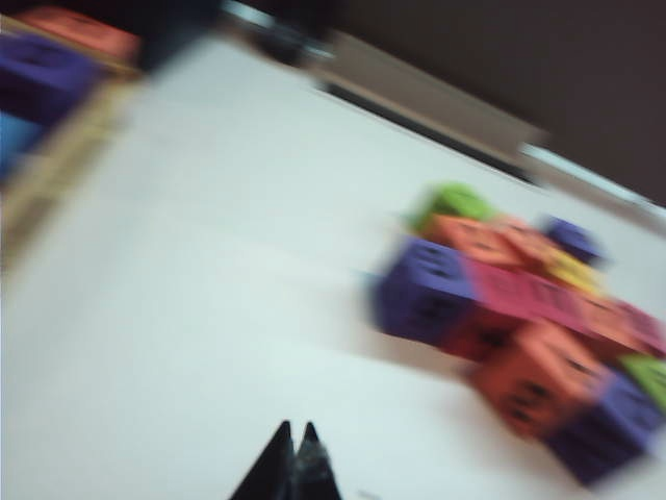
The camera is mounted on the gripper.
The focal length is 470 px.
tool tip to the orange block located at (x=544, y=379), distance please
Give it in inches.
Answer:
9.4 inches
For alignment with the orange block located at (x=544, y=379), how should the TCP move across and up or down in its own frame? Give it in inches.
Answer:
5.2 inches to the right, then 5.1 inches down
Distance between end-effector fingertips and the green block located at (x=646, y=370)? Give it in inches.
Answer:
13.5 inches
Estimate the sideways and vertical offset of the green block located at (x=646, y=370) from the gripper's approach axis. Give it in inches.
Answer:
9.0 inches to the right, then 6.4 inches down
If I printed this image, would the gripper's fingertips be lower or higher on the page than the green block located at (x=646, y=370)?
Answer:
lower
